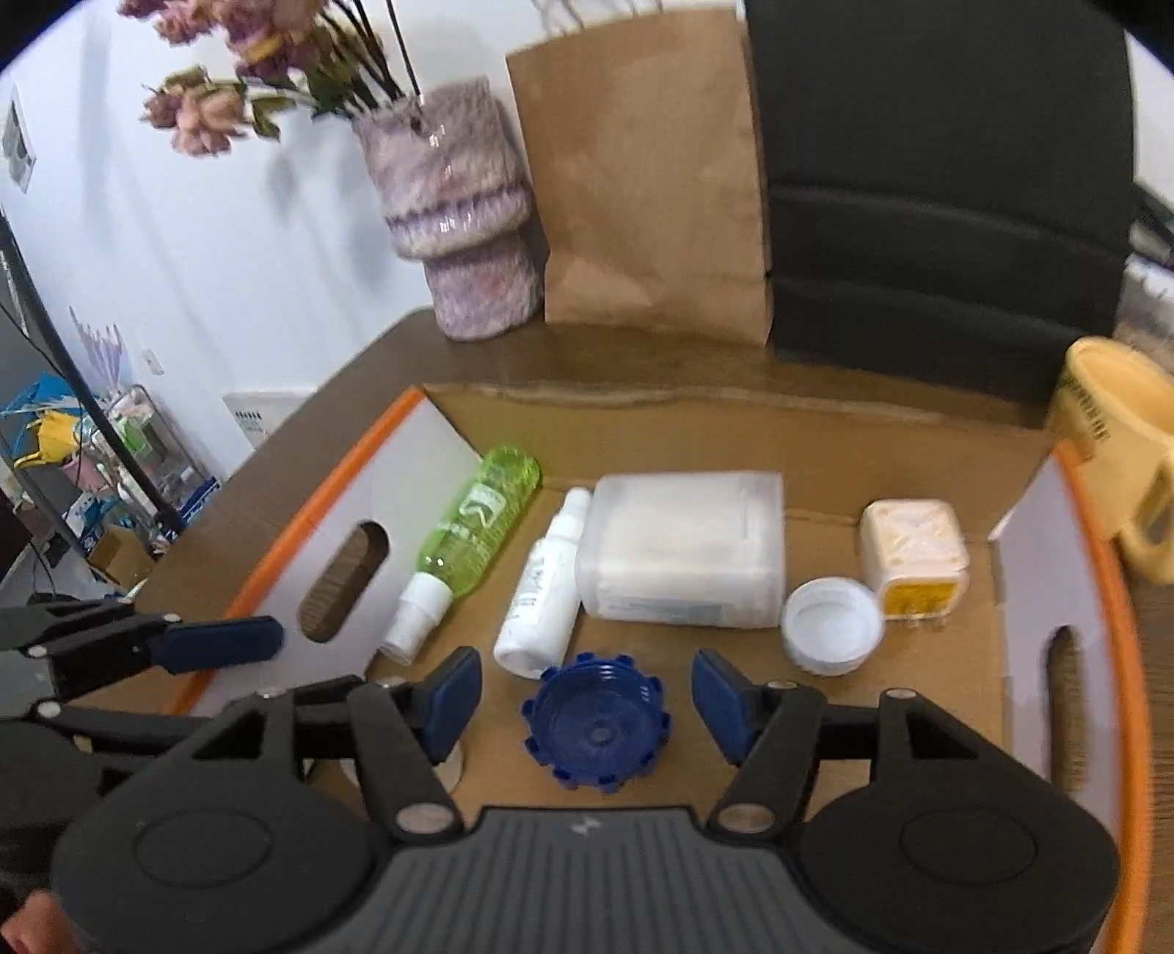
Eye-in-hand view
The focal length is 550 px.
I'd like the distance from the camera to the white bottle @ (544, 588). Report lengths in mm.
233 mm.

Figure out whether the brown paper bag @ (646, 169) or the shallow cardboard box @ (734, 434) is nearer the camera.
The shallow cardboard box.

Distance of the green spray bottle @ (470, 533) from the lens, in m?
0.265 m.

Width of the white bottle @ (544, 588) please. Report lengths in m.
0.027 m.

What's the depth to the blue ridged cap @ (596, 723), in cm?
19.9 cm.

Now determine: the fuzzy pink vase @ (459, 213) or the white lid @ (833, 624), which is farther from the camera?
The fuzzy pink vase.

